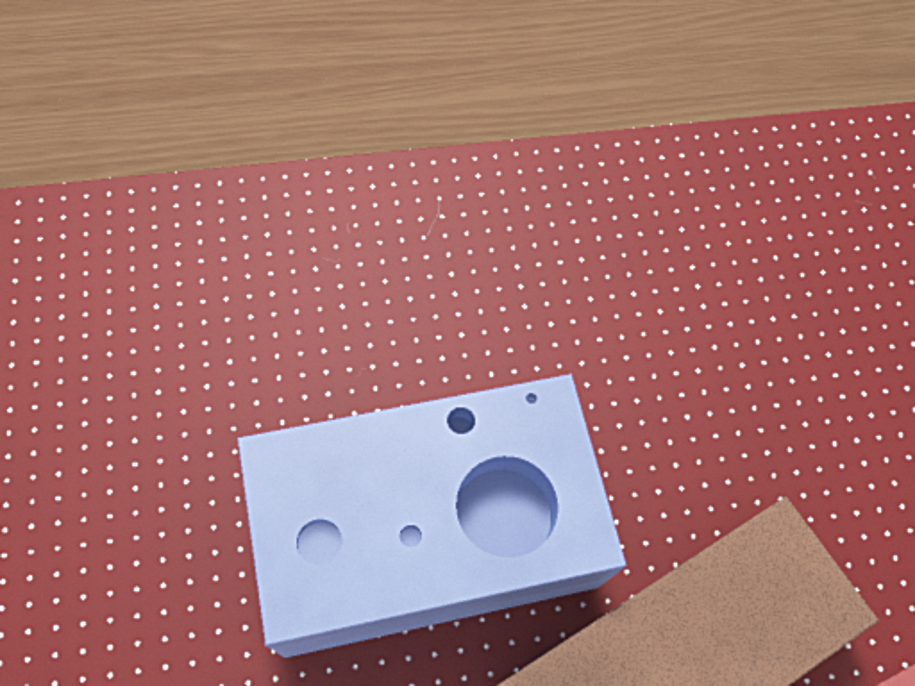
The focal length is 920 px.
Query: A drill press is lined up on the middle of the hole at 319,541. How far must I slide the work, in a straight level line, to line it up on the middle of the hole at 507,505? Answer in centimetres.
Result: 8.9
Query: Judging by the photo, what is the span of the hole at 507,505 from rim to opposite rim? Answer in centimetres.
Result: 4.8
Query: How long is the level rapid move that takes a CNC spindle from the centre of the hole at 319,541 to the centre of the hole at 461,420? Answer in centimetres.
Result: 8.8
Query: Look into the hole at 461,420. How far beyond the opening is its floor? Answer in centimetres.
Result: 1.6
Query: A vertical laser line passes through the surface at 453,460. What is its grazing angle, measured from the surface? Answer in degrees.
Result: 90
